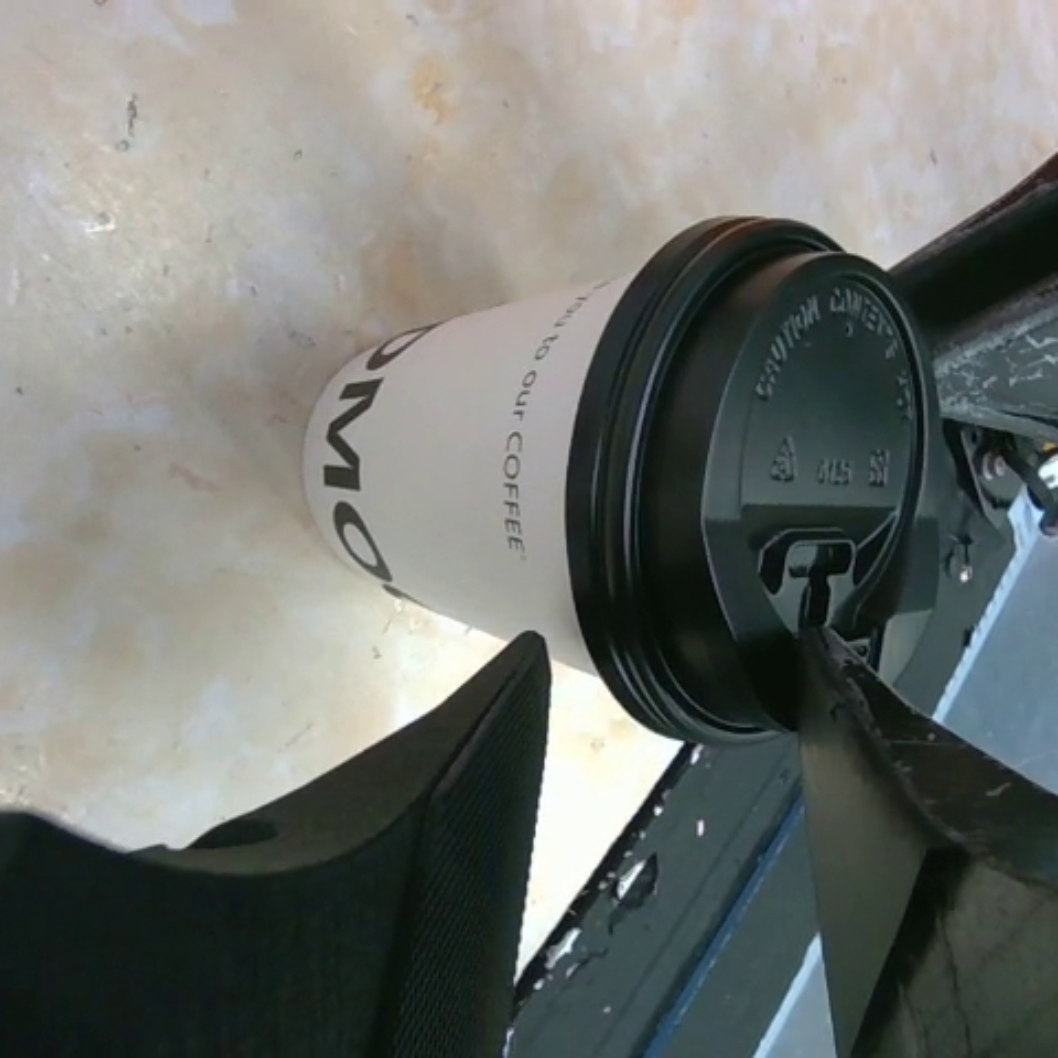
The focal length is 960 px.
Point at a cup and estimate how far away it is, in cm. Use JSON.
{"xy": [618, 457], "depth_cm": 13.0}
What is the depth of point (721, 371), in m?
0.13
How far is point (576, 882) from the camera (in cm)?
28.9
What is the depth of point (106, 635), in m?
0.19
